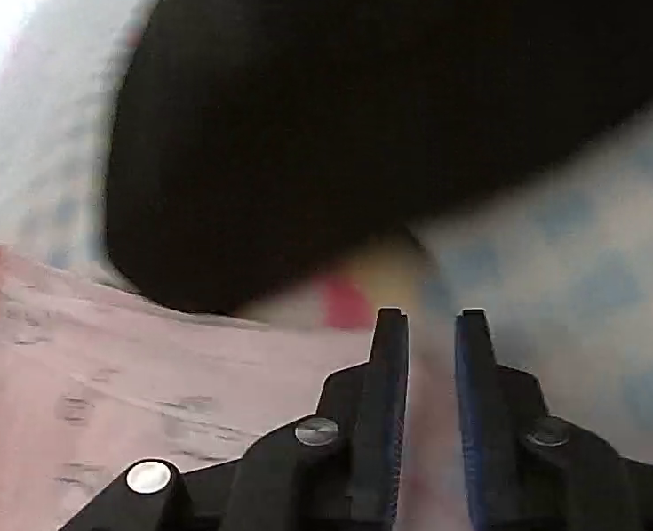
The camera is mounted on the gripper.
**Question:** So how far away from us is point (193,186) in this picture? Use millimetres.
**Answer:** 178 millimetres

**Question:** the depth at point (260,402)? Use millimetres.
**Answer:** 160 millimetres

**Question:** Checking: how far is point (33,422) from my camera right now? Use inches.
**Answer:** 7.7 inches

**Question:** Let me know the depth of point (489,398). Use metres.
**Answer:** 0.083 metres

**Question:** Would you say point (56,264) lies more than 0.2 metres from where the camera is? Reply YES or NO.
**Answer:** YES

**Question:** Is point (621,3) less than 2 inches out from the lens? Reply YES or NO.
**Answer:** NO

